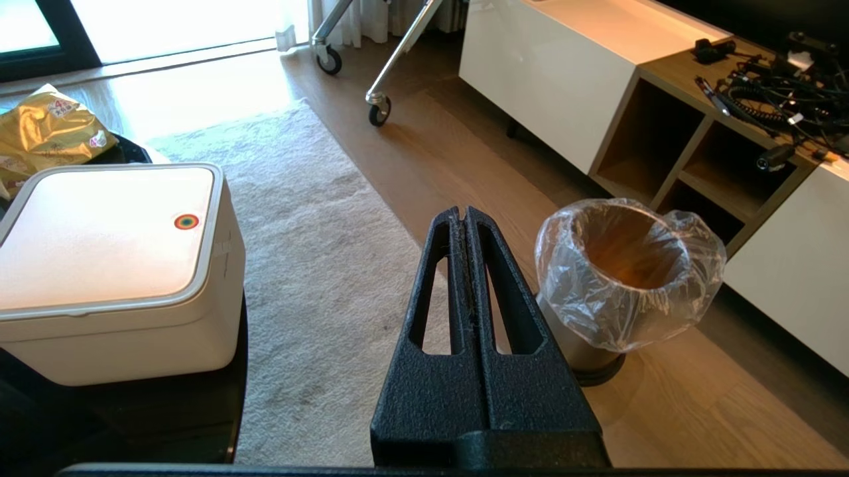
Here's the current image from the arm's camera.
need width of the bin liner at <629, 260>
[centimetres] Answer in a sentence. The physical width of the bin liner at <629, 260> comes out to 27.7 cm.
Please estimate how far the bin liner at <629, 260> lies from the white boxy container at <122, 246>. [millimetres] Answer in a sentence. Taking depth into account, the bin liner at <629, 260> and the white boxy container at <122, 246> are 768 mm apart.
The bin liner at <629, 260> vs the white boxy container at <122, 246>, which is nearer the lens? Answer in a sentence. In the comparison between the bin liner at <629, 260> and the white boxy container at <122, 246>, the closer to the camera is the white boxy container.
